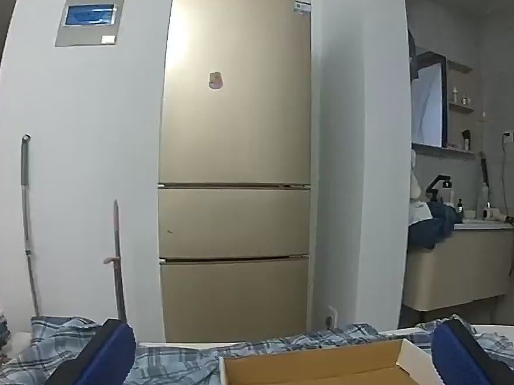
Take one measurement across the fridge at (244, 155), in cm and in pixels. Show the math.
Real size ≈ 51.0 cm
Endpoints: (160, 155), (309, 155)
Size in the image = 309 - 160 = 149 px
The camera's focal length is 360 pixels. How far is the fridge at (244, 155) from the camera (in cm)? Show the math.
Distance = focal length * real size / size in the image = 360 * 51.0 / 149 = 123.2 cm
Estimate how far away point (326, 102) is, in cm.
171.7
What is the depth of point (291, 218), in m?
1.241
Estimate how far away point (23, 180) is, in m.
1.339
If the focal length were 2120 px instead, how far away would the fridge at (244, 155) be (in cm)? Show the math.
Distance = focal length * real size / size in the image = 2120 * 51.0 / 149 = 725.6 cm
